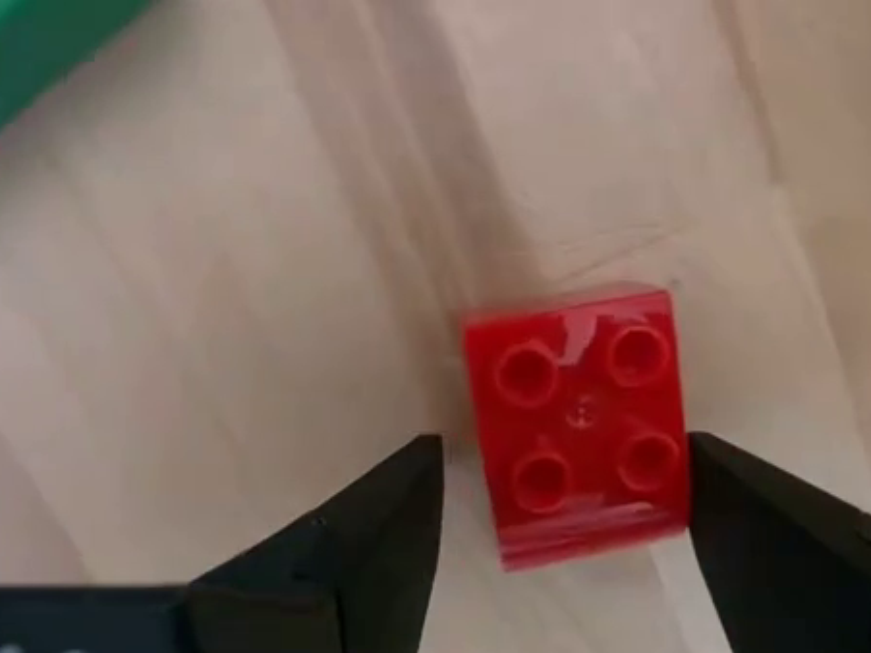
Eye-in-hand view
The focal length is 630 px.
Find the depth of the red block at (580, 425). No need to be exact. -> Approximately 10 centimetres.
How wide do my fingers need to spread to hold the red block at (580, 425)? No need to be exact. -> About 3 centimetres, judging by the image.
